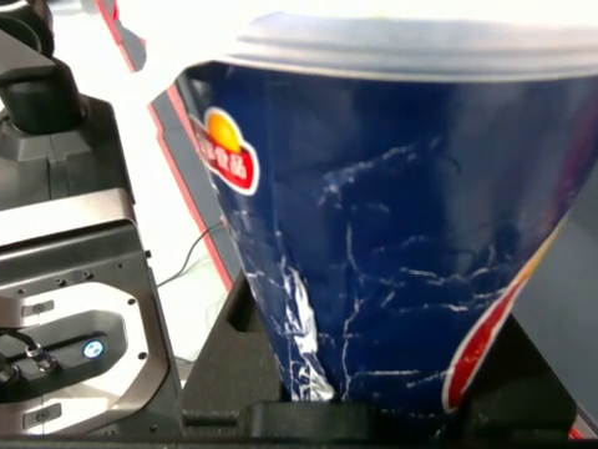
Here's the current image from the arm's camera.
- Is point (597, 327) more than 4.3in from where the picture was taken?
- Yes
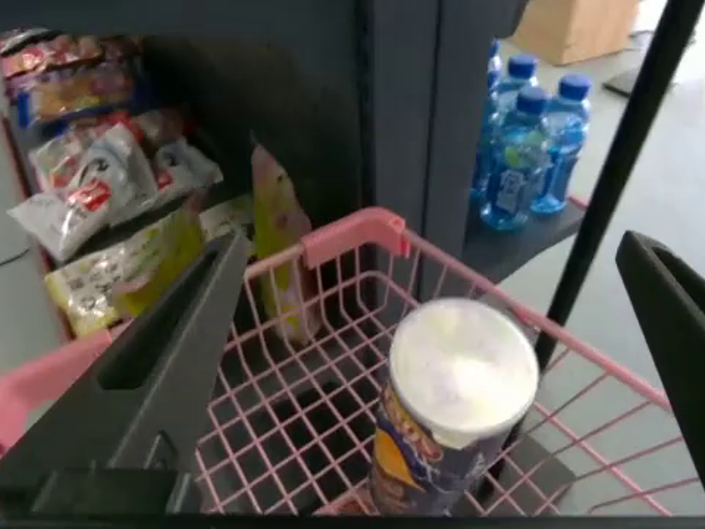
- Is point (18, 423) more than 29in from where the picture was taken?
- No
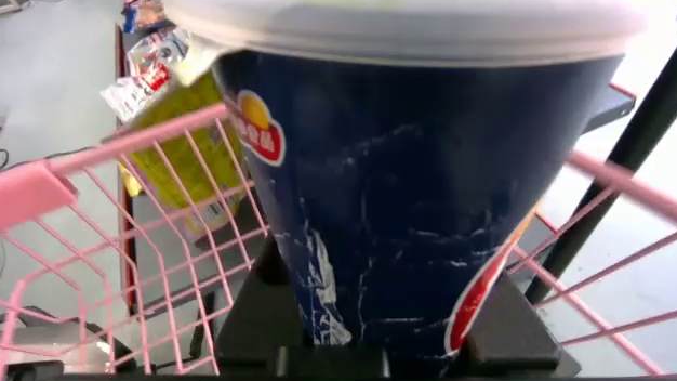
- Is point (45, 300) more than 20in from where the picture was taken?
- Yes
